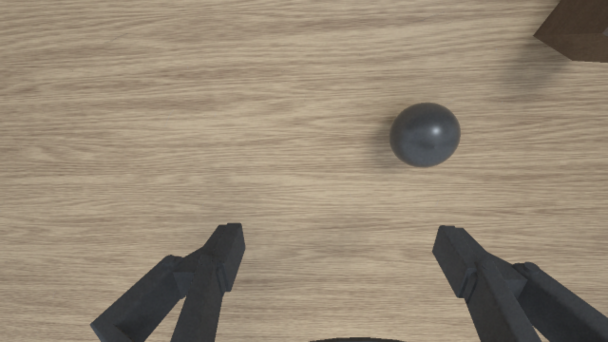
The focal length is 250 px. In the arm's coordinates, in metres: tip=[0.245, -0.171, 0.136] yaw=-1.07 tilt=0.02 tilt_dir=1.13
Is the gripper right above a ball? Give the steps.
Ball: pixel (425, 135)
Where the gripper would land: (330, 160)
Gap right in the image ≈ 0.053 m
Gap up in the image ≈ 0.034 m
Image right, in the arm's axes = (cos(yaw), sin(yaw)) = (cos(-1.07), sin(-1.07)) = (0.480, -0.877)
Image up, in the arm's axes = (-sin(yaw), cos(yaw)) = (0.877, 0.480)
Move = gap right · image right + gap up · image up = 0.053 · (0.480, -0.877) + 0.034 · (0.877, 0.480) = (0.055, -0.030) m
Target = tip + move = (0.245, -0.171) + (0.055, -0.030) = (0.300, -0.201) m
Length of the move = √(0.055² + (-0.030)²) = 0.063 m
Lined up (within 0.02 m)? 0.063 ≥ 0.02, so no
